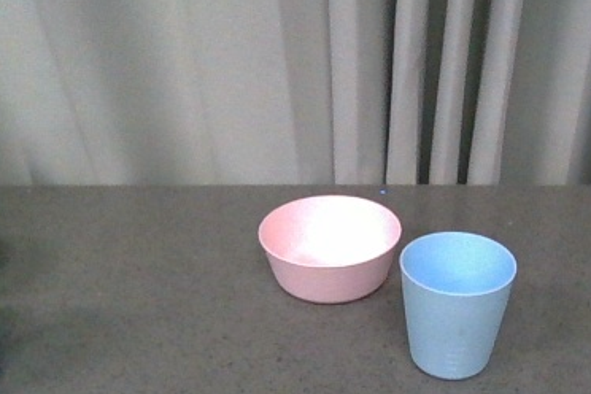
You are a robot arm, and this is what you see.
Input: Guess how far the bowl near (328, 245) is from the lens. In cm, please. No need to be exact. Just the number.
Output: 59
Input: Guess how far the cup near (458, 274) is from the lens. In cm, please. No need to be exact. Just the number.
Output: 46
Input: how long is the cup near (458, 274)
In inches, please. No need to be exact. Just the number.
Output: 4
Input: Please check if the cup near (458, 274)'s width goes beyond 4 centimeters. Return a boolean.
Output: True
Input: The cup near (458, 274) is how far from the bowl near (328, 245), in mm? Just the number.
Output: 168
